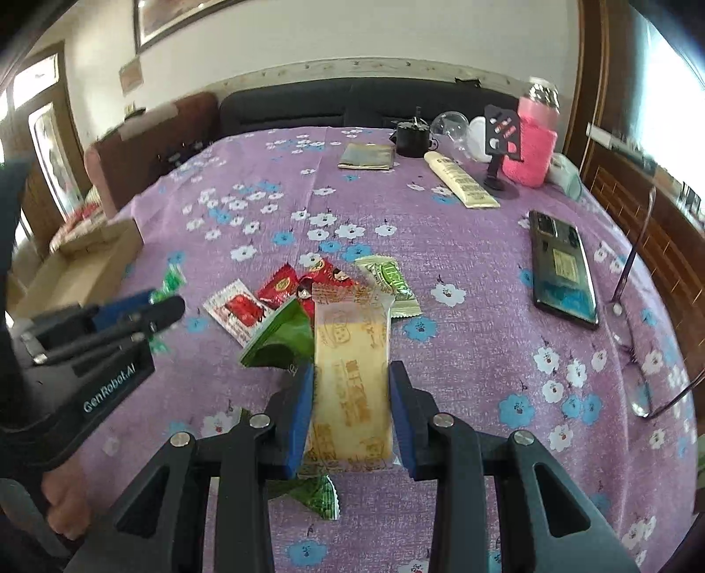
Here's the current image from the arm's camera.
The point at column 199, row 106 vs the point at column 431, row 248: is the first one nearer the camera? Yes or no?
no

Say the depth of the point at column 395, row 217. Tell me briefly.
It's 27.4 centimetres away.

Can you see the green pouch? Yes or no?
yes

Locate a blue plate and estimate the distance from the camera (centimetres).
I don't see a blue plate.

